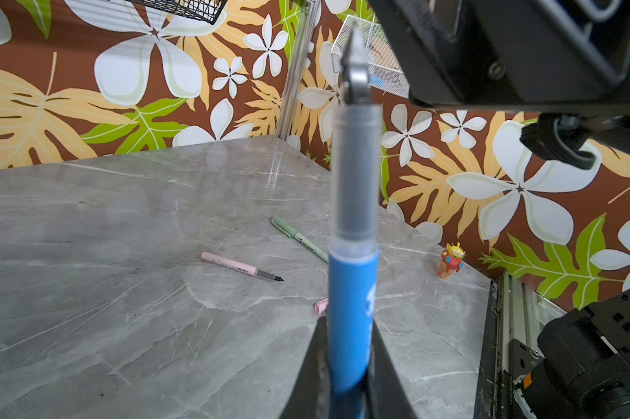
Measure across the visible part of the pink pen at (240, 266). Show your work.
Real size ~ 12.4 cm
Opposite edges: (201, 255), (283, 280)
Size in the image = sqrt((283 - 201)**2 + (280 - 255)**2) = 86 px
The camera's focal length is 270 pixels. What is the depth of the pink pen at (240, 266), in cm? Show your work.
Distance = focal length * real size / size in the image = 270 * 12.4 / 86 = 38.9 cm
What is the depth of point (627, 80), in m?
0.063
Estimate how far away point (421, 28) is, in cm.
7.4
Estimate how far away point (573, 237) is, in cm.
54.3
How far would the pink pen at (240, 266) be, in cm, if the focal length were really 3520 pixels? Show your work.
Distance = focal length * real size / size in the image = 3520 * 12.4 / 86 = 507.5 cm
